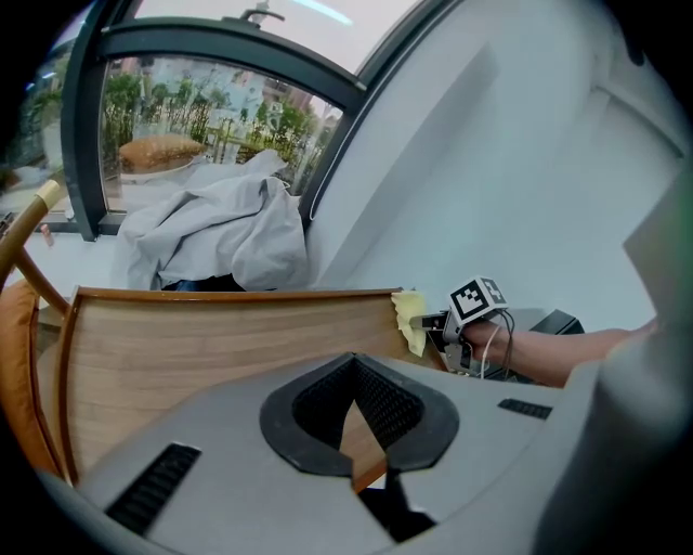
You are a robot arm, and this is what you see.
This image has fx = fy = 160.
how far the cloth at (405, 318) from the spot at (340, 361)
As the crow flies, the cloth at (405, 318) to the spot at (340, 361) is 0.303 m.
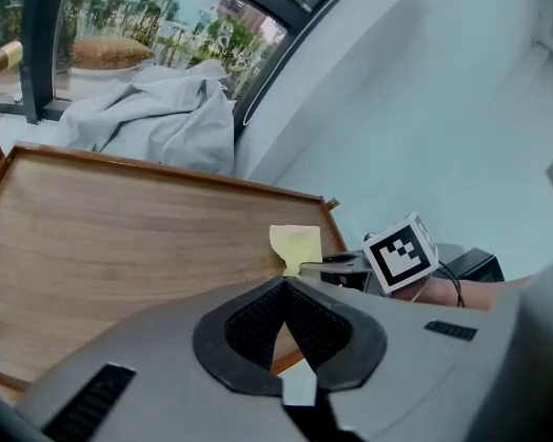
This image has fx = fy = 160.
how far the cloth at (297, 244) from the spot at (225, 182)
As the crow flies, the cloth at (297, 244) to the spot at (225, 182) is 0.159 m.
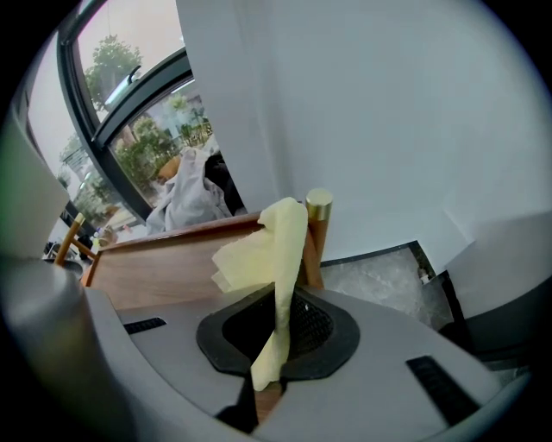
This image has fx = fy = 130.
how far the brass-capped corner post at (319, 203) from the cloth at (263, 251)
As the crow flies, the brass-capped corner post at (319, 203) to the cloth at (263, 251) is 0.067 m.
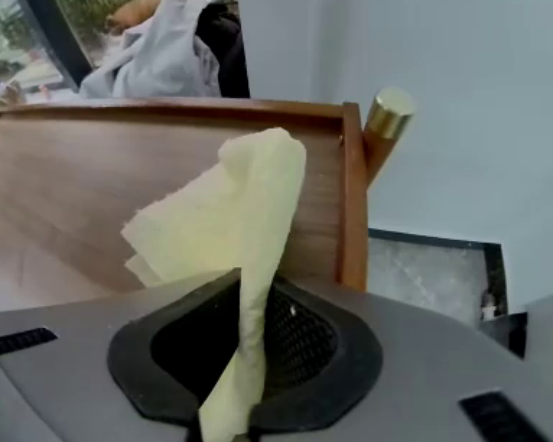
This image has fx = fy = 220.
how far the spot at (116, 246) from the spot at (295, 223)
As the crow flies, the spot at (116, 246) to the spot at (295, 223) is 0.121 m.
